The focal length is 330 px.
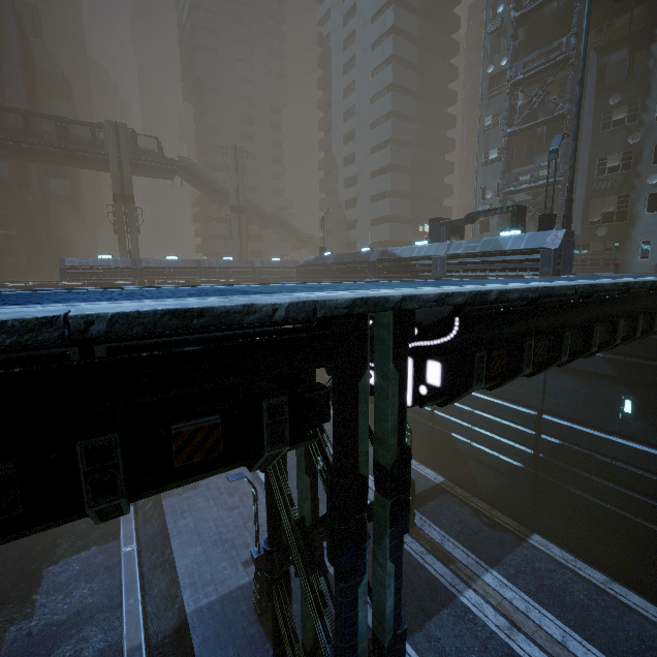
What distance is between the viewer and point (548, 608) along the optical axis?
12.2 m

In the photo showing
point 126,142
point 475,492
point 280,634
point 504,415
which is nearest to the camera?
point 280,634

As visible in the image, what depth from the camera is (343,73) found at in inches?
1828

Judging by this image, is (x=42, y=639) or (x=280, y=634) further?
(x=42, y=639)

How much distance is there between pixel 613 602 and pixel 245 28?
82817 millimetres

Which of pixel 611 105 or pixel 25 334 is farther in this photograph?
pixel 611 105

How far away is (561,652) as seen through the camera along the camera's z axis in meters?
10.8

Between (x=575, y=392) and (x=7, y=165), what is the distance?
62.5 m

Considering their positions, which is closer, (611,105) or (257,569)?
(257,569)

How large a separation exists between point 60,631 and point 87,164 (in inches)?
1853

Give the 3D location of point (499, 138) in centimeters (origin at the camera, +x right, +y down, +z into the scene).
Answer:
(1514, -1679, 2926)

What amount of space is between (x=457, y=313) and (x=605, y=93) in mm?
30252

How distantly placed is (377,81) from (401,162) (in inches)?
409

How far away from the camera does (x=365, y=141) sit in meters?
43.8

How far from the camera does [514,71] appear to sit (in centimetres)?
2533

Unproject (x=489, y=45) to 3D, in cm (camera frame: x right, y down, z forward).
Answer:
(1425, -2507, 2930)

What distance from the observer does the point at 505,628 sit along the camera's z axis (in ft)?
37.9

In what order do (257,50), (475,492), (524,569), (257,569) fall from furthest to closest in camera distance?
(257,50), (475,492), (524,569), (257,569)

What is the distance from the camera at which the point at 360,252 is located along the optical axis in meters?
26.1

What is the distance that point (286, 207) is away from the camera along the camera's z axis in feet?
215

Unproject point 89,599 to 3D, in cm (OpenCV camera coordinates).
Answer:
(-1008, 1143, 1394)

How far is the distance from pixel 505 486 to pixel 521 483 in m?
0.91

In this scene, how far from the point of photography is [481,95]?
97.9 feet
